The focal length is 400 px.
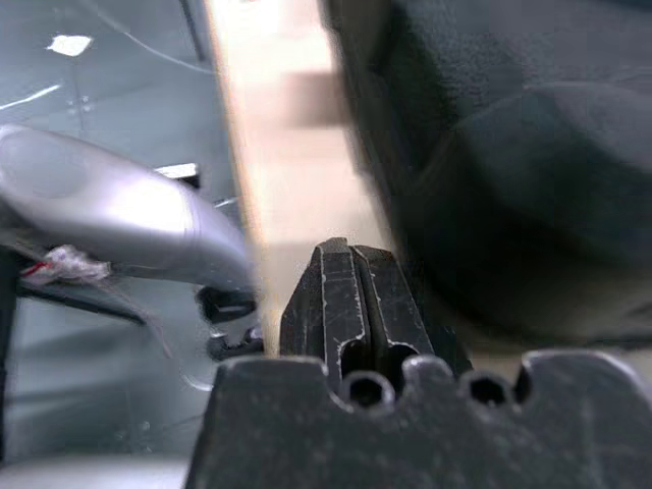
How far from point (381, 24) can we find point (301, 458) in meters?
0.108

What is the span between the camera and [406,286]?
0.074 meters

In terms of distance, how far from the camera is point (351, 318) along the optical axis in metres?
0.066

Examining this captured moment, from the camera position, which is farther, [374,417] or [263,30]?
[263,30]

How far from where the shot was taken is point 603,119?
76 millimetres

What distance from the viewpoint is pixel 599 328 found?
90 mm

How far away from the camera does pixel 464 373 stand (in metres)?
0.059

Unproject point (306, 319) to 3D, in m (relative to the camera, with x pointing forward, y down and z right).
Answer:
(0.068, 0.013, -0.003)

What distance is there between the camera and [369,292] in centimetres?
7.3

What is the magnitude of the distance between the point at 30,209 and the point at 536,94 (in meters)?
0.316

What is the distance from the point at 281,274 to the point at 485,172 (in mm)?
61

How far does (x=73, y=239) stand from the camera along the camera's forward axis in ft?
0.995

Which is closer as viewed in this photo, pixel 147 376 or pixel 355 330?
pixel 355 330

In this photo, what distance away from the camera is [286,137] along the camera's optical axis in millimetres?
142

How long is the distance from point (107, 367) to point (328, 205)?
89.8 centimetres

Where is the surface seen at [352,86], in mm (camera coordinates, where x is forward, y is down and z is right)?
(135, -53, 11)

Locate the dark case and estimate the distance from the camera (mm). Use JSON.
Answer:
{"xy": [508, 153], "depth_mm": 76}

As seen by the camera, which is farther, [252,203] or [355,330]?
[252,203]
